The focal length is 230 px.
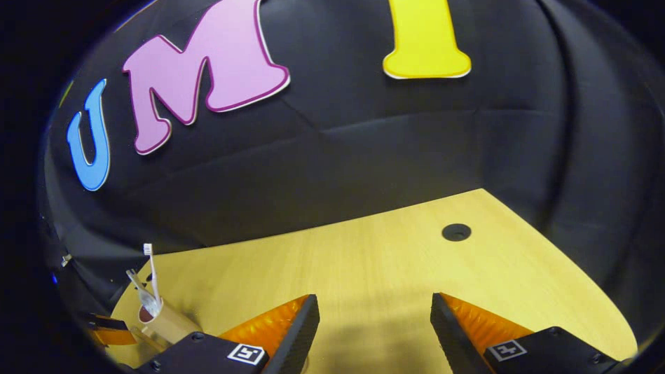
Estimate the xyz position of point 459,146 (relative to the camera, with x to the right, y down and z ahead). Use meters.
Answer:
(0.246, -0.095, 0.386)

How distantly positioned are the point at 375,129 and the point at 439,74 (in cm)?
16.4

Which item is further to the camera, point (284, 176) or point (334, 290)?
point (284, 176)

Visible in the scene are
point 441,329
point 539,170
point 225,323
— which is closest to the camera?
point 441,329

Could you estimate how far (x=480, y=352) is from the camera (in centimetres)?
5.3

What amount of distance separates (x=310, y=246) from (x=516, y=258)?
0.377 m

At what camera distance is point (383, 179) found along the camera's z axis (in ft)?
1.414

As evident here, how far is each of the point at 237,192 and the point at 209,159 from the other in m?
0.101

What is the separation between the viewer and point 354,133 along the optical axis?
380 mm

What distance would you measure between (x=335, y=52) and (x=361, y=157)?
22.0 cm

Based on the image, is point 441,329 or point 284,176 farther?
point 284,176

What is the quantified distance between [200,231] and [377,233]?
0.449 metres

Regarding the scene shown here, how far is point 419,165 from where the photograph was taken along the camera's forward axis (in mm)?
413

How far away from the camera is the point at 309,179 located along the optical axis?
1.412 ft

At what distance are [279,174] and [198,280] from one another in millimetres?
343

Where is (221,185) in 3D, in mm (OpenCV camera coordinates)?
(-233, -7, 428)

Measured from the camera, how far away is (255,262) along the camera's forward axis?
43.4cm

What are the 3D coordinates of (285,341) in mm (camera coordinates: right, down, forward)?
(-26, 82, 82)

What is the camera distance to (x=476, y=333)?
69 mm

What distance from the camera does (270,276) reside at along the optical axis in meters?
0.374

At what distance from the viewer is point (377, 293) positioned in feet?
0.892

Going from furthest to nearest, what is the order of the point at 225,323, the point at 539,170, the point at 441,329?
the point at 539,170 > the point at 225,323 > the point at 441,329
